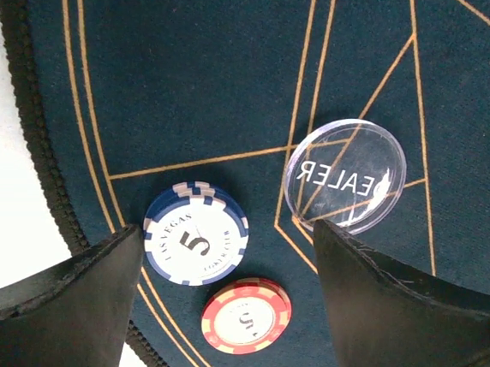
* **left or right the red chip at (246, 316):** right
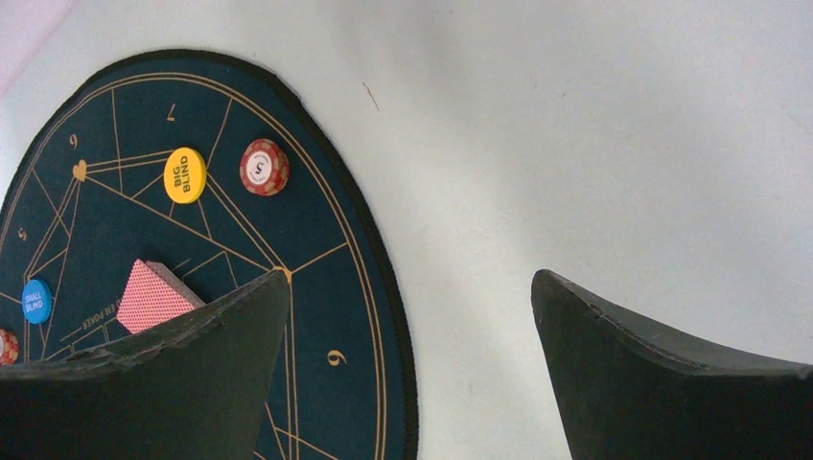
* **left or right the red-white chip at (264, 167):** left
